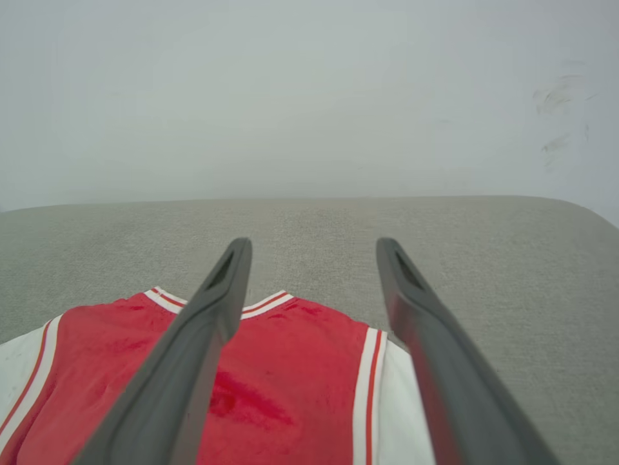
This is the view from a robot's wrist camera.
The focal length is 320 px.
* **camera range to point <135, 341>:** 26.1 cm
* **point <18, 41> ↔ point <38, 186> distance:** 35.4 cm
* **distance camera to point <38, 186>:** 80.0 cm
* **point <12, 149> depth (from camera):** 74.6 cm
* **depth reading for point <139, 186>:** 75.4 cm
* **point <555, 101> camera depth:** 54.1 cm
